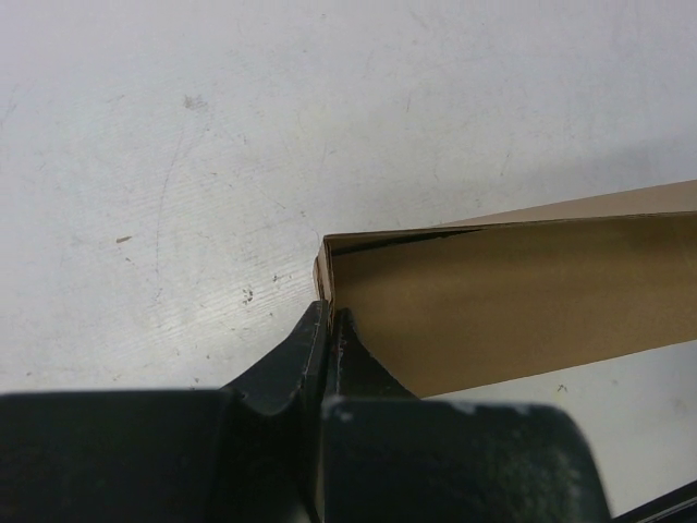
> What's the depth to the surface at (x=338, y=128), in centimeters? Return JSON.
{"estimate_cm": 36.4}
> How far does the surface at (x=406, y=219) lie from the point of view of this shot, in centimeters? Return JSON.
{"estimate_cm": 35.5}
> In this image, is the surface at (x=137, y=158) over 60cm away from the camera? Return JSON.
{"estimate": false}
